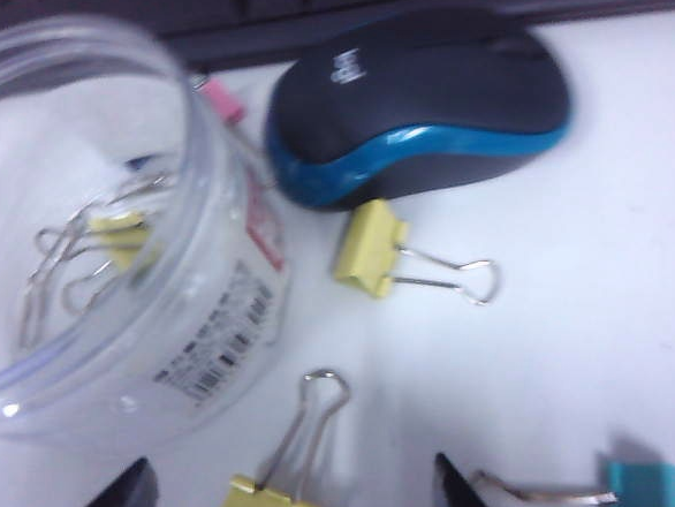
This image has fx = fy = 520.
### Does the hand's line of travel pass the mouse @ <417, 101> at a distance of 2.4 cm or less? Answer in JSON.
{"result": false}

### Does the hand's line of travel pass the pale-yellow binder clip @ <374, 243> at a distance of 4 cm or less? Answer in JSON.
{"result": true}

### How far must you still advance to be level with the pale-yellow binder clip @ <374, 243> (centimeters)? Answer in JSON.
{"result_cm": 7.2}

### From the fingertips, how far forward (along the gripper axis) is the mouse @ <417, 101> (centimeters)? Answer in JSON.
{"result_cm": 8.6}

